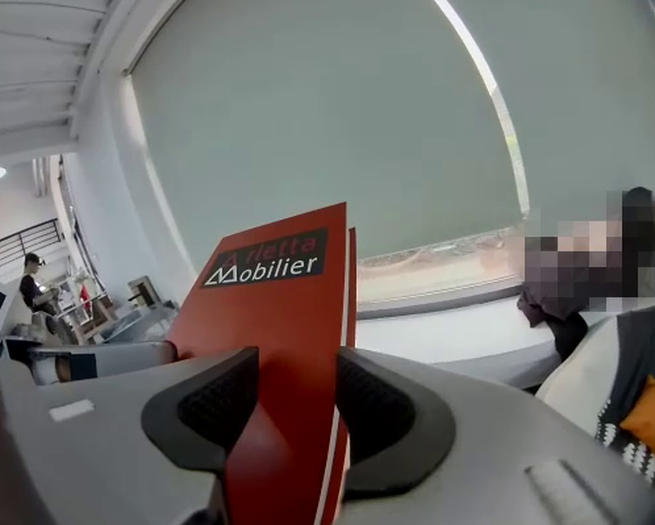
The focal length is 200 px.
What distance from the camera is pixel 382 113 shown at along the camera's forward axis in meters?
0.56

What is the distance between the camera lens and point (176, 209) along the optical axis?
993 millimetres

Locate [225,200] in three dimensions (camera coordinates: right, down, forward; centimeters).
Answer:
(-49.5, -30.2, 86.8)

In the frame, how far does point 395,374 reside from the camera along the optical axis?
7.7 centimetres

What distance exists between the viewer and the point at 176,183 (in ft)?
2.99

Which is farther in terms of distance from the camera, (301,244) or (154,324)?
(154,324)

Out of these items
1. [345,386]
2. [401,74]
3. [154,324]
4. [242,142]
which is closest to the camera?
[345,386]

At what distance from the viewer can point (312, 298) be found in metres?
0.13

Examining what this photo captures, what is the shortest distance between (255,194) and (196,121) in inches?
20.54

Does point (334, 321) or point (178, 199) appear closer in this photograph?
point (334, 321)

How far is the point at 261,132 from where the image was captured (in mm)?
685

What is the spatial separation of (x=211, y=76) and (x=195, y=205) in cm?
68.1

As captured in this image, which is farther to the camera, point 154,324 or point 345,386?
point 154,324

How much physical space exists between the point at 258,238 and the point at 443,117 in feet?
2.33

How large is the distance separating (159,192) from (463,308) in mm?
1824

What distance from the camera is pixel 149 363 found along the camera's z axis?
3.93 inches

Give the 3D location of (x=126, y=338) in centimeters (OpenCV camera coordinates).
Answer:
(-104.4, 43.8, 72.0)

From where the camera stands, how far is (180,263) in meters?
1.10

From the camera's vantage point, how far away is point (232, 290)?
0.15 meters

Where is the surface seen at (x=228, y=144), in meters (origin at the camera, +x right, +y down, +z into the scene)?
(-0.436, -0.536, 0.739)

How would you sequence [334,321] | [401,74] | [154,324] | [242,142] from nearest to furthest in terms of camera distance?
[334,321] → [401,74] → [242,142] → [154,324]

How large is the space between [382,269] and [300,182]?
716mm
